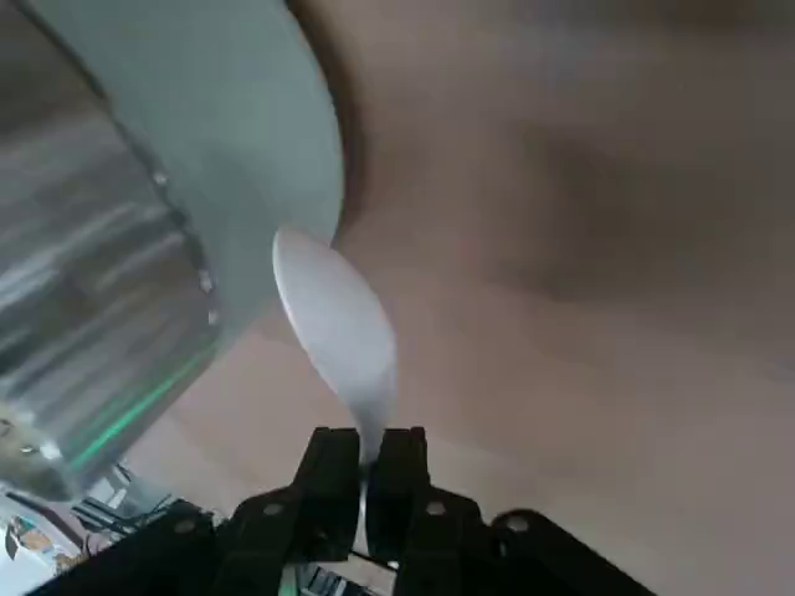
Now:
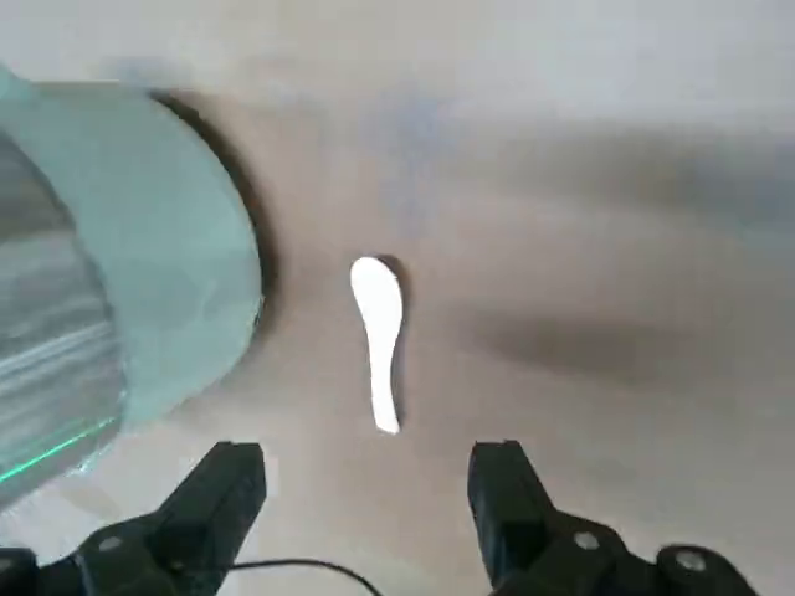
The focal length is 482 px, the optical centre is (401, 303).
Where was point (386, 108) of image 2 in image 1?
out of view
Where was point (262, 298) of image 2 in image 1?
[337, 176]
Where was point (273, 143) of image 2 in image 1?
out of view
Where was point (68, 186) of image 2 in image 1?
[78, 27]
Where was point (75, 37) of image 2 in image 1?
out of view
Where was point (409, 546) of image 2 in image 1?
[511, 434]
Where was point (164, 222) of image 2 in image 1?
[220, 79]
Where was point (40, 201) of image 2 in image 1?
[44, 54]
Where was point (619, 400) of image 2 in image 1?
out of view
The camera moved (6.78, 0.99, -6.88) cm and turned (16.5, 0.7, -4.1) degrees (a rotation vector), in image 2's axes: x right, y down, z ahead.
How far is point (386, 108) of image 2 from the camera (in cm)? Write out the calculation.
Same point in image 1: out of view, so can't triangulate
Depth ≈ 28.6 cm
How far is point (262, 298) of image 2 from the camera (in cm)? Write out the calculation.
Same point in image 1: (337, 176)
Lens distortion: small
Without the rotation = (337, 176) rotated by (-16.5, -0.7, 4.1) degrees = (337, 313)
Parallax in x = 337 − 262 = 75 px
Pixels from centre = 337 − 401 = -64 px
Depth = (focal length × move right − pixels from centre × move ahead) / parallax = (482 × 6.78 − (-64) × (-6.88)) / 75 = (3267.96 − 440.32) / 75 = 2827.64 / 75 = 37.7 cm
